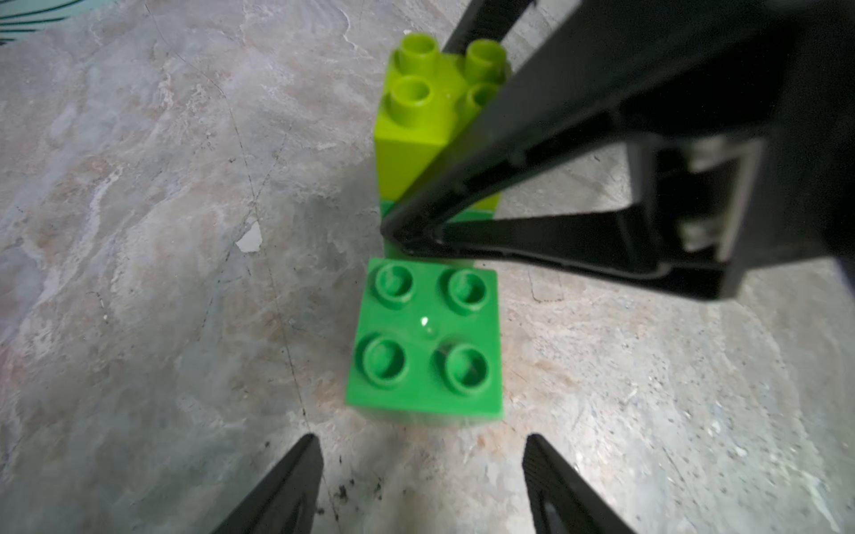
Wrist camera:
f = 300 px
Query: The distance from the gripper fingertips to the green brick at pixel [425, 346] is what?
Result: 51 mm
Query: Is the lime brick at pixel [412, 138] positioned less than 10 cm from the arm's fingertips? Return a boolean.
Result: True
